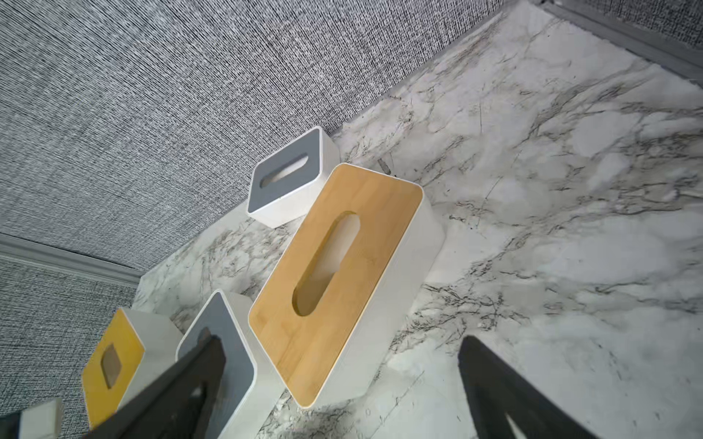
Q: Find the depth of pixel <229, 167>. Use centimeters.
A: That's 57.4 cm.
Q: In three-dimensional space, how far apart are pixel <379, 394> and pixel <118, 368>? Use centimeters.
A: About 45.5 cm.
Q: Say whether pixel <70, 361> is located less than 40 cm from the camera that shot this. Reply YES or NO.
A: NO
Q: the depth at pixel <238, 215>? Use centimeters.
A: That's 59.2 cm.
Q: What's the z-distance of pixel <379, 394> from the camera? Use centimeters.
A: That's 26.8 cm.
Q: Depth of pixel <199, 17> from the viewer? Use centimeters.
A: The camera is 37.0 cm from pixel <199, 17>.
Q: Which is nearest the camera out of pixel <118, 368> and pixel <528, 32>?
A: Pixel <528, 32> is closer.
